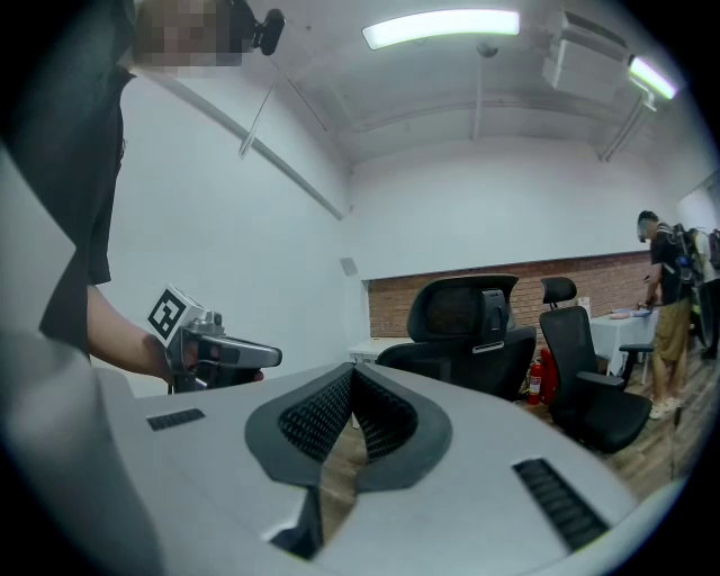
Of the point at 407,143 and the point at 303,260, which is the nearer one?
the point at 303,260

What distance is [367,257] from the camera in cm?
194.1

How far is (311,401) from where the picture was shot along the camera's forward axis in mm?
65

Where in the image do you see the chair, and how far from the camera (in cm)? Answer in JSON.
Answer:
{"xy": [473, 331], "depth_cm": 36.8}

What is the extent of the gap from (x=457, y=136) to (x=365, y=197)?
145.6 cm

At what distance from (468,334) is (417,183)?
1.964m

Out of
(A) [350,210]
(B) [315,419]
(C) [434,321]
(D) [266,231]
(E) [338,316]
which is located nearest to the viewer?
(B) [315,419]

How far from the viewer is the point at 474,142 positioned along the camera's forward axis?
153.1 cm

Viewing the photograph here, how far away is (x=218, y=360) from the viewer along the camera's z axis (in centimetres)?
16.1

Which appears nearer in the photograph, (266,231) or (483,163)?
(266,231)

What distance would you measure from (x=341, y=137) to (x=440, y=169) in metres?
1.279

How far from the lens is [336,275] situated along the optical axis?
1.733 m

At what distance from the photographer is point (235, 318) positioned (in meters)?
0.759

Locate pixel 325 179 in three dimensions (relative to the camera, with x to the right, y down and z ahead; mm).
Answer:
(-340, -1065, 1608)

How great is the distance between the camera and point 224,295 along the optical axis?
0.716 m

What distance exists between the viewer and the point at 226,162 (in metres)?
0.701

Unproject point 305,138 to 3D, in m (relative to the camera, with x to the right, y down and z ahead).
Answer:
(-0.503, -1.360, 1.305)

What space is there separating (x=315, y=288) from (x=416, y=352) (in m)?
1.140
